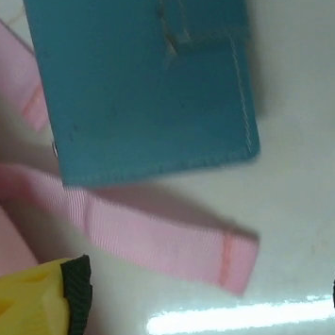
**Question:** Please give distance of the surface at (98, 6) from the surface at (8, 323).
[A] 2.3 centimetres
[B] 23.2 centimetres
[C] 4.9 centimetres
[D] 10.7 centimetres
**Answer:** D

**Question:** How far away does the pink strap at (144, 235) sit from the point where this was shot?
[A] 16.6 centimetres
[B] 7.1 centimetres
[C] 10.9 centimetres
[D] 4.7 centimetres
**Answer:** A

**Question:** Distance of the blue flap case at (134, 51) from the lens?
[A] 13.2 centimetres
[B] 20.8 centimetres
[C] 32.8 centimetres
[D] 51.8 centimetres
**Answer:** A

